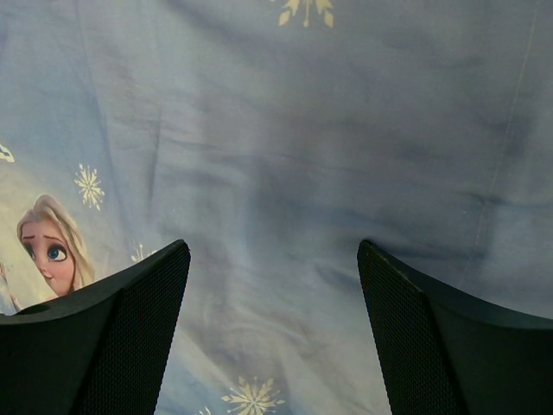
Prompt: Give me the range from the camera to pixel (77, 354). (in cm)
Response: around 6.8 cm

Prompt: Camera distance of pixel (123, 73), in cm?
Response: around 19.1 cm

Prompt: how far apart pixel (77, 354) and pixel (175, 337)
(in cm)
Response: around 16.0 cm

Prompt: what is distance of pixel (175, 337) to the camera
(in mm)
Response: around 217 mm

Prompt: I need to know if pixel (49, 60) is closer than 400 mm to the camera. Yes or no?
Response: yes

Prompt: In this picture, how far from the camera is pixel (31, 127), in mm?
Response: around 260 mm

